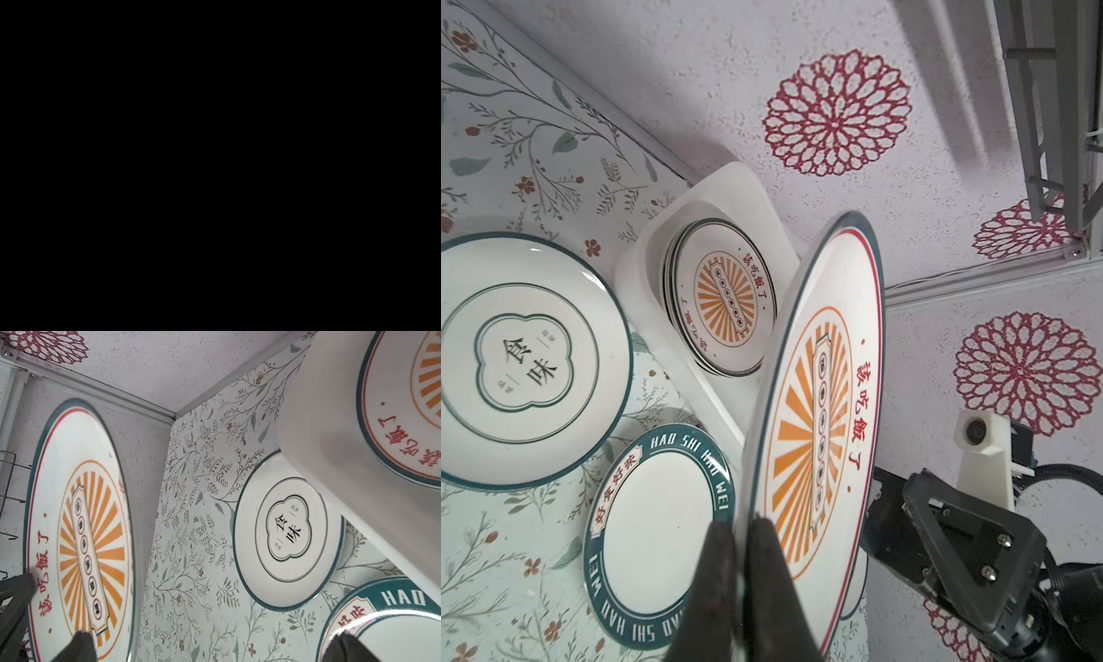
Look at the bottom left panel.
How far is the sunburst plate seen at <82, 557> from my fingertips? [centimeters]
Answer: 13.2
